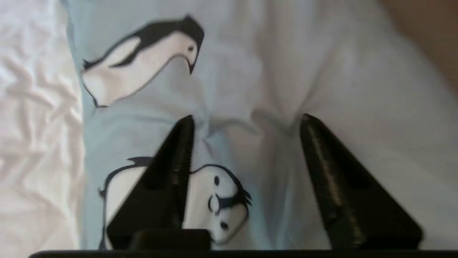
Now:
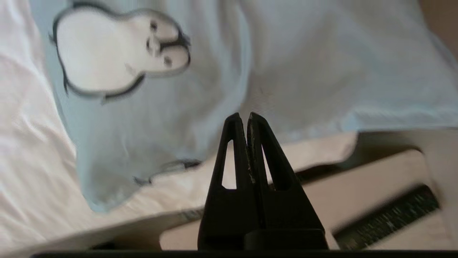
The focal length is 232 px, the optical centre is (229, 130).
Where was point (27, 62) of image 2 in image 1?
[60, 200]
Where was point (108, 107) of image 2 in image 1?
out of view
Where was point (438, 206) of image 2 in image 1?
out of view
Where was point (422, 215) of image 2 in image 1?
out of view
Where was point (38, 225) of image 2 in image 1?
out of view
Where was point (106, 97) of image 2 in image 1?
out of view
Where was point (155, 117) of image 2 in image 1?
out of view
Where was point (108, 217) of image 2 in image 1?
out of view
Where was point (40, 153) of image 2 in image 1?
out of view
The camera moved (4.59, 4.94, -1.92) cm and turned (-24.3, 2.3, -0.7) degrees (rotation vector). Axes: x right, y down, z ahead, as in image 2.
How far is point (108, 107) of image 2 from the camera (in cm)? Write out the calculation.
Match in image 1: out of view, so can't triangulate
Estimated depth ≈ 18.2 cm
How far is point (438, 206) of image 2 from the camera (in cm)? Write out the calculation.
Match in image 1: out of view, so can't triangulate
Estimated depth ≈ 36.2 cm
